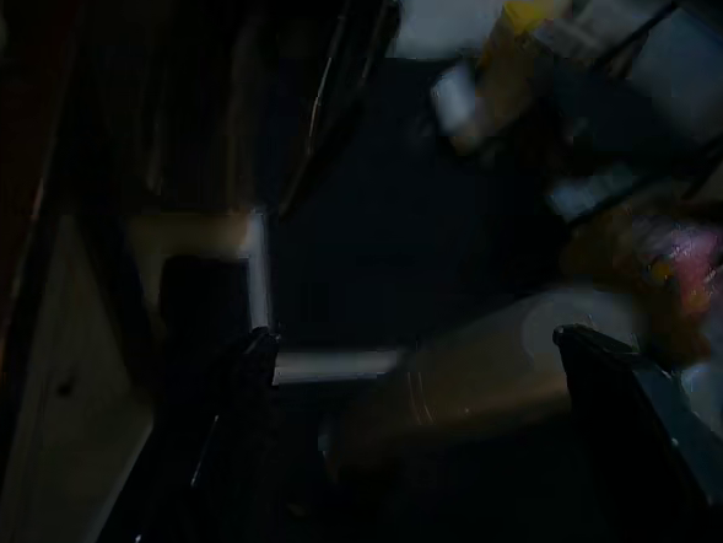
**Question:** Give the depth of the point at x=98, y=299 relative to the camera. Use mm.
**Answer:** Around 656mm.

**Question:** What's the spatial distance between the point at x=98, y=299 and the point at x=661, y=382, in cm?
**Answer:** About 69.8cm apart.

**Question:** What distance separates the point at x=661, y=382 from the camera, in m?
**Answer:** Around 0.081m.

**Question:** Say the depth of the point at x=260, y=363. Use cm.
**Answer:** The point at x=260, y=363 sits about 11.3cm away.

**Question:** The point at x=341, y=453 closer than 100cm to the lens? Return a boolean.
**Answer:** True

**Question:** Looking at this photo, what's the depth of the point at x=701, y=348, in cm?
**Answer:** Close to 95.8cm.

